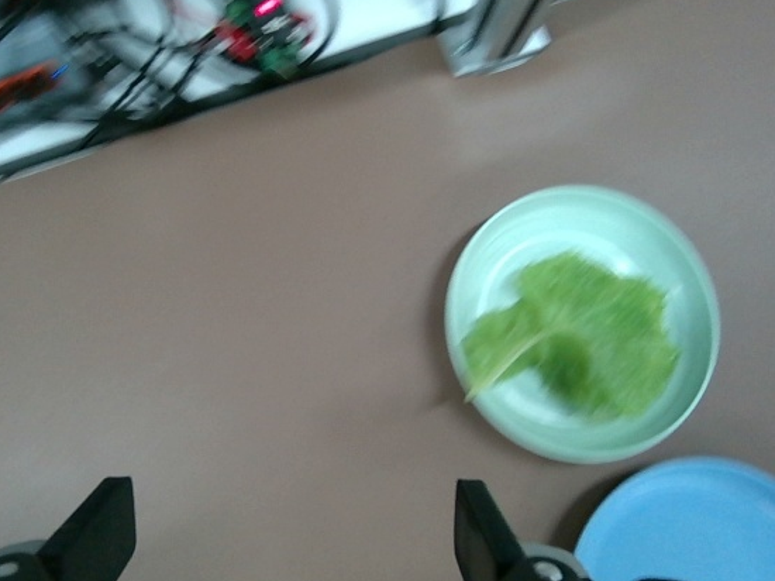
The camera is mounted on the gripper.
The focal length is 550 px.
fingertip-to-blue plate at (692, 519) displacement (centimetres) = 27.1 right, then 11.2 down, then 21.5 forward
